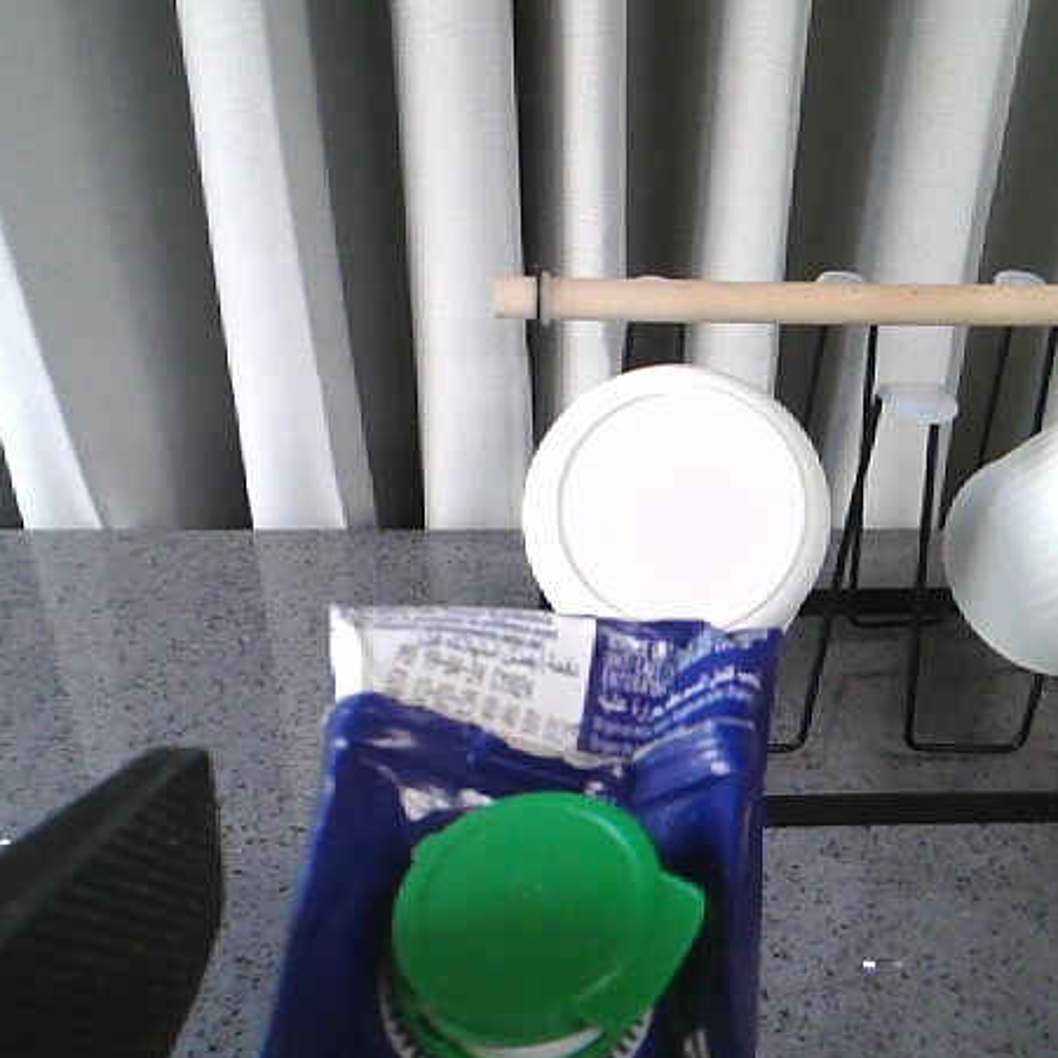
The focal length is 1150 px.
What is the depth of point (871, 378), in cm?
42.5
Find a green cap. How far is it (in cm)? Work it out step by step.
Location: (545, 927)
Edge pixels: (441, 833), (623, 1032)
Span in the image = √((623 − 441)² + (1032 − 833)²) = 270 px
True span ≈ 3.2 cm
Distance = focal length × true span ÷ span in the image = 1150 × 3.2 ÷ 270 = 13.6 cm
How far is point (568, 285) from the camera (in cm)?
36.7
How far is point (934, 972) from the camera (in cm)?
35.6
